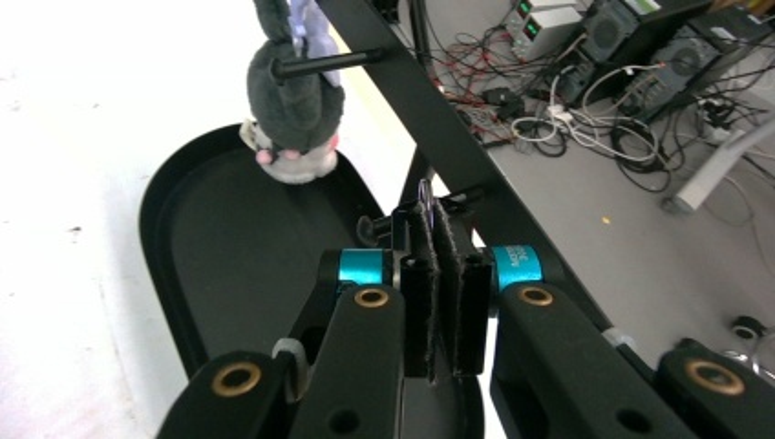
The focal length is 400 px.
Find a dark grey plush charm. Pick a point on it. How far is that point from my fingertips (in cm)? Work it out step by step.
Where the fingertips would meet: pixel (419, 242), depth ≈ 11.2 cm
Dark grey plush charm: pixel (295, 107), depth ≈ 19.1 cm
Forward = object depth - fingertip depth = 19.1 - 11.2 = 7.9 cm
Right of the fingertips ≈ -5.3 cm
Down from the fingertips ≈ -6.0 cm
Total distance = sqrt(forward^2 + right^2 + down^2) = sqrt(7.9^2 + (-5.3)^2 + (-6.0)^2) = 11.2 cm
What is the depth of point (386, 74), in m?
0.148
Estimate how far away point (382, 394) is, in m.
0.049
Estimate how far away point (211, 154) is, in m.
0.314
